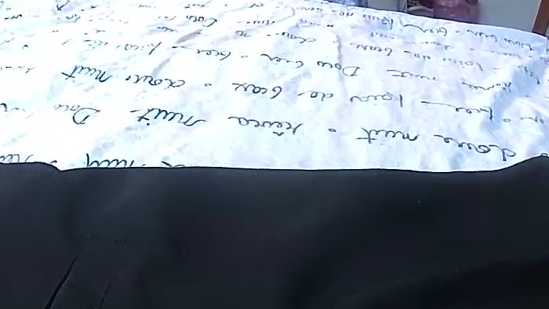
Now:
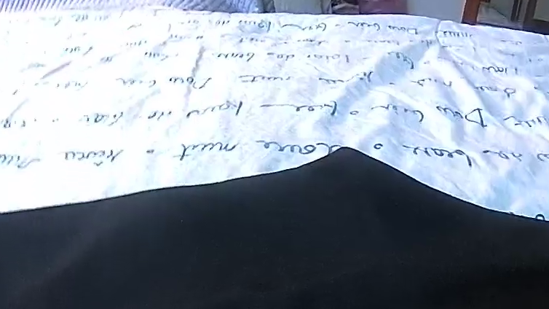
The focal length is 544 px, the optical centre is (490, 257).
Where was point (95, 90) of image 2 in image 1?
[242, 62]
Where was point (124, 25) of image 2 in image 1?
[244, 3]
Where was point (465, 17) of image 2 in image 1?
[534, 31]
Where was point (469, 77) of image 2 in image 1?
out of view
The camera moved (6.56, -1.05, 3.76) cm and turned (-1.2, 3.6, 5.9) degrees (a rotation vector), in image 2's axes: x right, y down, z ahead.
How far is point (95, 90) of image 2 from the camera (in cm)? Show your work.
Same point in image 1: (242, 62)
Lens distortion: too large to triangulate
Depth ≈ 30.4 cm
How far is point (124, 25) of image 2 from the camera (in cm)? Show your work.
Same point in image 1: (244, 3)
Lens distortion: too large to triangulate
Depth ≈ 45.5 cm
